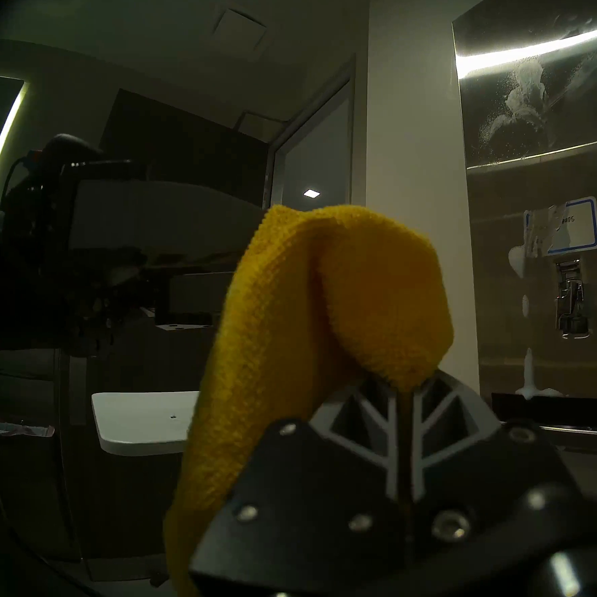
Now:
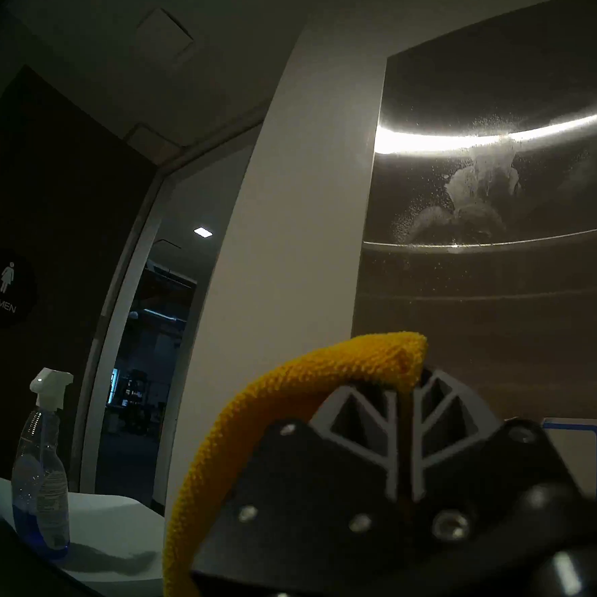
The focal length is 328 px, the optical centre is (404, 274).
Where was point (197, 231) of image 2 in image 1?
[306, 194]
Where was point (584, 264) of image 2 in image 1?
[581, 126]
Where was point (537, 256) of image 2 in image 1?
[558, 128]
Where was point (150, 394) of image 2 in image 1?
hidden
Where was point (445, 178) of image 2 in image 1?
[504, 97]
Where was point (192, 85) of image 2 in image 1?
[277, 67]
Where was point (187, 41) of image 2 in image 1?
[262, 30]
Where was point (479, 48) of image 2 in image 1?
[511, 4]
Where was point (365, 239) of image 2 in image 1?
[465, 144]
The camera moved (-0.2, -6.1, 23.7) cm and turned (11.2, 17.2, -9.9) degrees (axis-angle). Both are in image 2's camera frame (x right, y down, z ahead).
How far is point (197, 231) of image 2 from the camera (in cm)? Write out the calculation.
Same point in image 1: (306, 194)
Lens distortion: too large to triangulate
Depth by eye ≈ 293.5 cm
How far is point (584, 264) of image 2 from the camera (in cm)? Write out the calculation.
Same point in image 1: (581, 126)
Lens distortion: too large to triangulate
Depth by eye ≈ 19.4 cm
